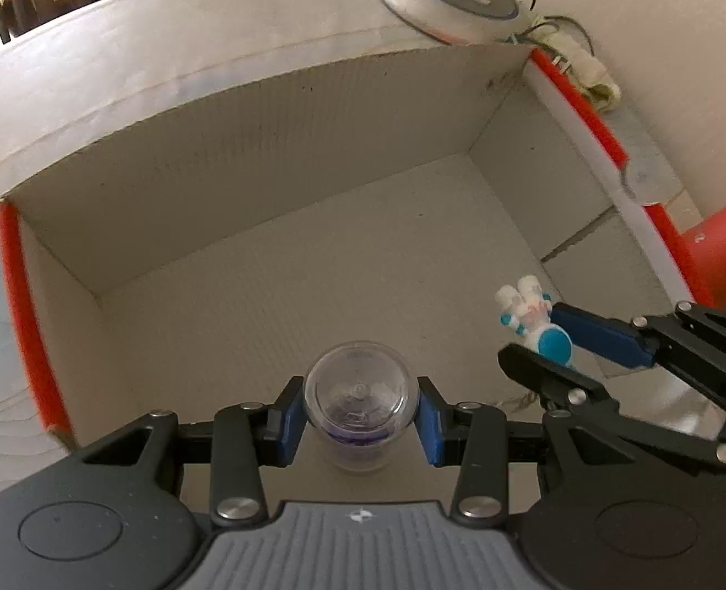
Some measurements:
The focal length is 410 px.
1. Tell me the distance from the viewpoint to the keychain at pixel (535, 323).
17.4 cm
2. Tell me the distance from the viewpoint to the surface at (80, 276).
16.9 cm
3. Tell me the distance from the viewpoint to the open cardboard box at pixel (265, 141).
17.3 cm
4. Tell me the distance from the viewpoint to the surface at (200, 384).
19.8 cm
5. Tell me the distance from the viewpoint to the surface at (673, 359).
13.7 cm
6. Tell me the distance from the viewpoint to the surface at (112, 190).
14.0 cm
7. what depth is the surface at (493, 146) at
26.2 cm
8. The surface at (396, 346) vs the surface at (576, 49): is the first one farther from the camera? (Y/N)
N
